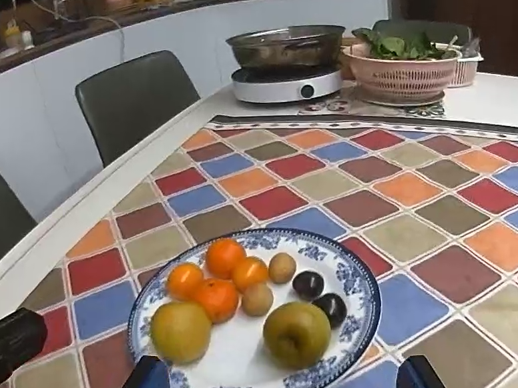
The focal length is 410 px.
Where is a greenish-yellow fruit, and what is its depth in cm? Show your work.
Pixel: (296, 331)
Opposite edges: (269, 351), (326, 317)
Span in pixels = √((326 − 269)² + (351 − 317)²) = 66 px
Real span ≈ 4.7 cm
Distance from the camera = focal length × real span ÷ span in pixels = 410 × 4.7 ÷ 66 = 29.2 cm
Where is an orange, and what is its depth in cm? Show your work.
Pixel: (215, 295)
Opposite edges: (202, 281), (233, 314)
Span in pixels = √((233 − 202)² + (314 − 281)²) = 45 px
Real span ≈ 3.7 cm
Distance from the camera = focal length × real span ÷ span in pixels = 410 × 3.7 ÷ 45 = 33.7 cm
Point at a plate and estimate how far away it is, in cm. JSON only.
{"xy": [237, 376], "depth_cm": 29.8}
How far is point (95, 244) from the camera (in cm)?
48.2
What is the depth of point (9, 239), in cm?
78.2
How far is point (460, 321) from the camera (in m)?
0.320
